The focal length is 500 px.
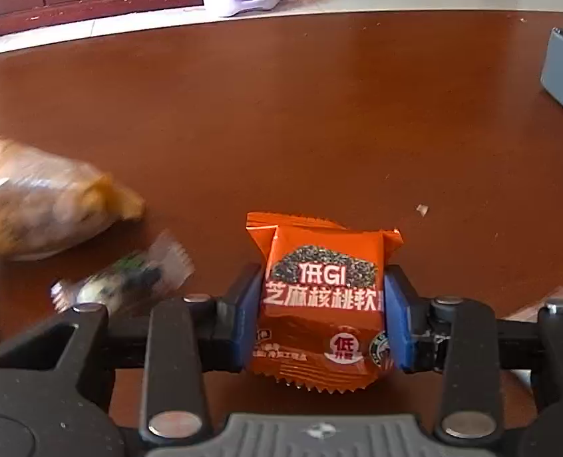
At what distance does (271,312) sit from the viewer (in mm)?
127

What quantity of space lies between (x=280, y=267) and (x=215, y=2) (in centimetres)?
166.6

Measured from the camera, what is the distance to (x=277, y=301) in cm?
12.9

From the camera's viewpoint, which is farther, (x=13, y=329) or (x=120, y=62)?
(x=120, y=62)

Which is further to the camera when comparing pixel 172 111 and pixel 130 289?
pixel 172 111

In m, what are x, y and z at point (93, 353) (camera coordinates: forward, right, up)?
(0.087, -0.036, -0.024)

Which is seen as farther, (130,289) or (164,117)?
(164,117)

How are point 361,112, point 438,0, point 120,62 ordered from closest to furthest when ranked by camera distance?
point 361,112, point 120,62, point 438,0

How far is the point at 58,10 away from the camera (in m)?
1.578

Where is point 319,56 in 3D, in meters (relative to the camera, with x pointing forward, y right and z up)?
(0.321, 0.025, 0.116)

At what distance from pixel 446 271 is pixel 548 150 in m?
0.116

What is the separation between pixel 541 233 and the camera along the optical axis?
0.196 meters

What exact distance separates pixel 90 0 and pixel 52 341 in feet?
6.060

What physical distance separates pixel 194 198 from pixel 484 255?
125mm

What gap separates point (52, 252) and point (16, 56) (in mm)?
240

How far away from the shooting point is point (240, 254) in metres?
0.192

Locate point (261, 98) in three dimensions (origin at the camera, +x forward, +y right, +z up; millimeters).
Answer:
(280, -12, 75)

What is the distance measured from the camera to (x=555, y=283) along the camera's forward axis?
17.6 centimetres

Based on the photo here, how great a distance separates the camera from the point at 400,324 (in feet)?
0.363

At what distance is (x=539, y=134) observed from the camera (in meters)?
0.253

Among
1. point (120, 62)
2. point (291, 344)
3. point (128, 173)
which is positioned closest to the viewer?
point (291, 344)

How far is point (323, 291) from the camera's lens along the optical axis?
13.1 cm

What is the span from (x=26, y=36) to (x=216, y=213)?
1.751 m
